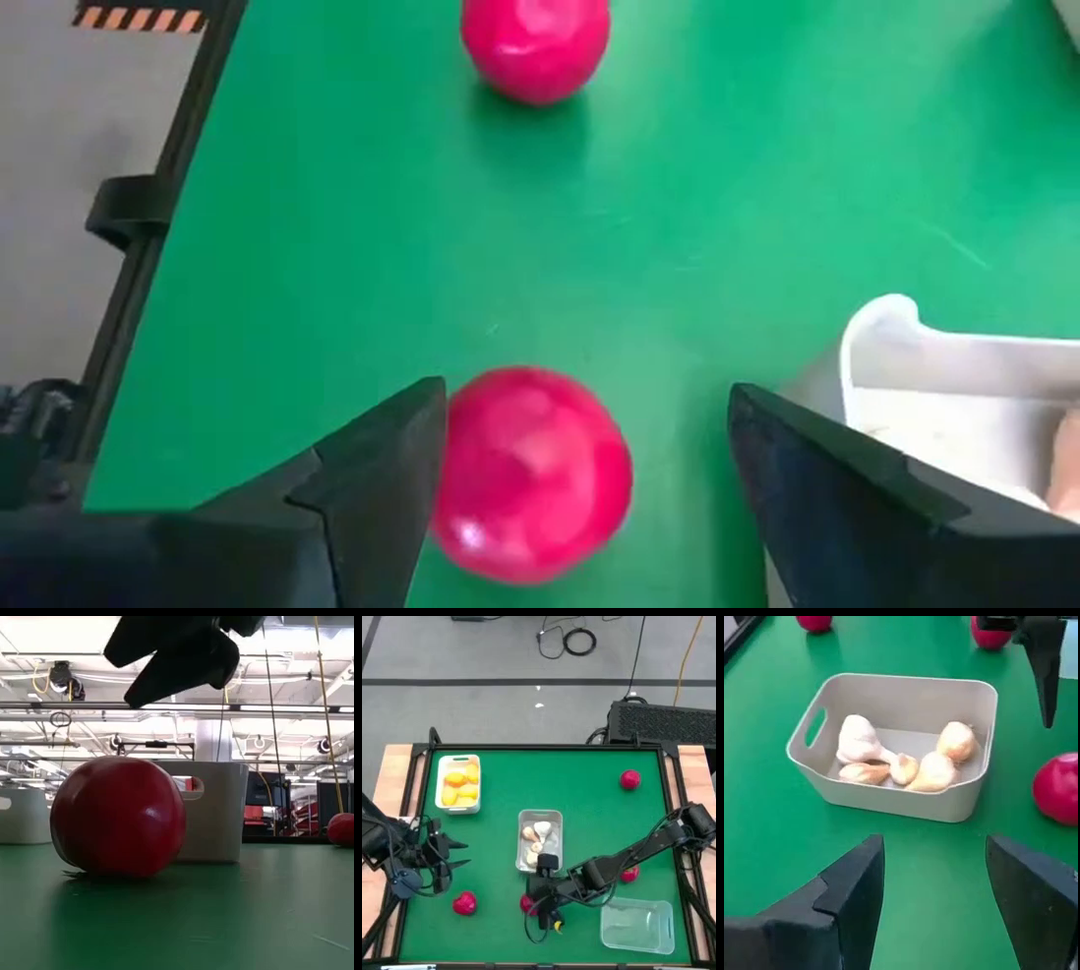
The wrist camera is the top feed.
Sideways and up-down adjustment to point the claw at the red fruit at (532, 476)? Answer: Left: 1.3 centimetres, down: 4.1 centimetres.
Give me the depth of the red fruit at (532, 476). Answer: 15.1 centimetres.
